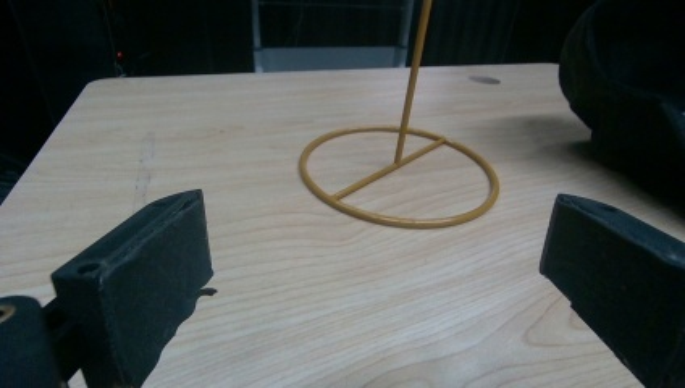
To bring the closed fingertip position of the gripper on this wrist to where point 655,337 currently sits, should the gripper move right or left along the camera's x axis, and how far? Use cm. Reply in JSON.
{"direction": "right", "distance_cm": 4.9}

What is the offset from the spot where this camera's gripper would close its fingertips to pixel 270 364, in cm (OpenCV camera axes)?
(-4.0, 6.3, 3.2)

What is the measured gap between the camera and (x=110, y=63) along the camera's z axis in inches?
48.57

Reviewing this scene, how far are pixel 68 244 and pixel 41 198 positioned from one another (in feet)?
0.211

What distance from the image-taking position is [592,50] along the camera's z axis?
0.885ft

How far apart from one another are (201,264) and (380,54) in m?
1.936

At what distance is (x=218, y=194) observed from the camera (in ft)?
0.810

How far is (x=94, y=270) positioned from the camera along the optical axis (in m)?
0.057

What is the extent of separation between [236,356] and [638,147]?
324 mm

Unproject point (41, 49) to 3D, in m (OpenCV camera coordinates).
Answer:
(-0.924, -0.445, 1.067)

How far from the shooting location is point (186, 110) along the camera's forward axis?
0.379 metres

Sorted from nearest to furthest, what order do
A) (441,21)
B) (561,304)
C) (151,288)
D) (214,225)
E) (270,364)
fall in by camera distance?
1. (151,288)
2. (270,364)
3. (561,304)
4. (214,225)
5. (441,21)

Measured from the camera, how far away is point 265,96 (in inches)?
17.11

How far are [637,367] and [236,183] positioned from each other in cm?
24.1

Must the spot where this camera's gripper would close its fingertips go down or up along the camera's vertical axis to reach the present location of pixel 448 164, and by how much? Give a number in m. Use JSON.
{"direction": "up", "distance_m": 0.034}

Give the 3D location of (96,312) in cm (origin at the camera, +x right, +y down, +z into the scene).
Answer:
(-3.9, 1.9, 5.5)

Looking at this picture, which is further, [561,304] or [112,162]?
[112,162]

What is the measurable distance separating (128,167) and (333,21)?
1.807m

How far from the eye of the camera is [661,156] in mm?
263

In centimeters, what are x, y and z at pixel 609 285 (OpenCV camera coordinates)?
(5.7, 1.9, 7.4)

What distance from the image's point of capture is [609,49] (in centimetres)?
31.3

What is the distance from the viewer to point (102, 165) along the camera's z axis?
27.2cm

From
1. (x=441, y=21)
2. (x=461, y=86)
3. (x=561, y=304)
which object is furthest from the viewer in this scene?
(x=441, y=21)

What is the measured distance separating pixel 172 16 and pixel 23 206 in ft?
5.220

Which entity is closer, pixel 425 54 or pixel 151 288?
pixel 151 288

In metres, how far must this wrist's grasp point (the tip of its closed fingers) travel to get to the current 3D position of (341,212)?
0.125

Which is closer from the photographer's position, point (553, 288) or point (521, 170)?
point (553, 288)
